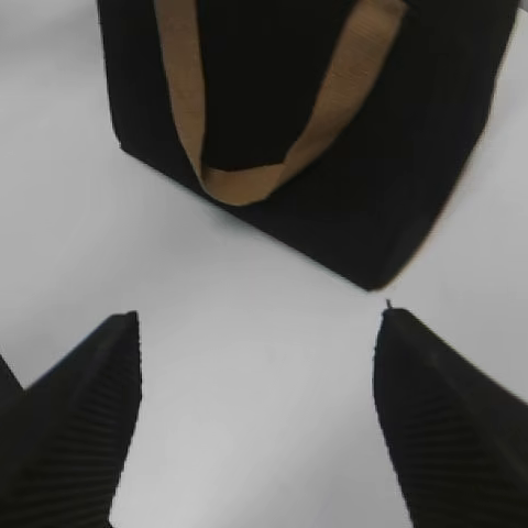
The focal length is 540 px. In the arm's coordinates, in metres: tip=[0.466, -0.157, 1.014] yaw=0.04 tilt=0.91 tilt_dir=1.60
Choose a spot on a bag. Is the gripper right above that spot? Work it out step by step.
Bag: at (350, 198)
Spot straight below the gripper: (247, 466)
Gap right in the image ≈ 0.064 m
Gap up in the image ≈ 0.147 m
Image right, in the arm's axes = (cos(yaw), sin(yaw)) = (cos(0.04), sin(0.04)) = (0.999, 0.040)
Image up, in the arm's axes = (-sin(yaw), cos(yaw)) = (-0.040, 0.999)
Move = gap right × image right + gap up × image up = 0.064 × (0.999, 0.040) + 0.147 × (-0.040, 0.999) = (0.058, 0.149) m
Target = tip + move = (0.466, -0.157) + (0.058, 0.149) = (0.524, -0.008) m
Length of the move = √(0.058² + 0.149²) = 0.160 m
Lined up (within 0.02 m)? 0.160 ≥ 0.02, so no
